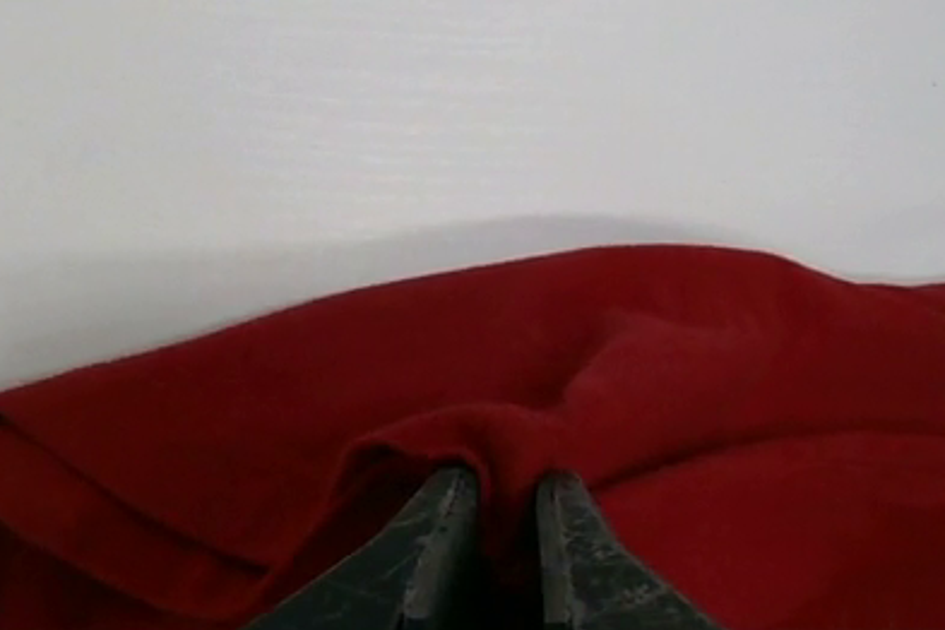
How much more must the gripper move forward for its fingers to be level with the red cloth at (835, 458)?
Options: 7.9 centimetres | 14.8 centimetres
7.9 centimetres
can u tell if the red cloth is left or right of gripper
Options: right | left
right
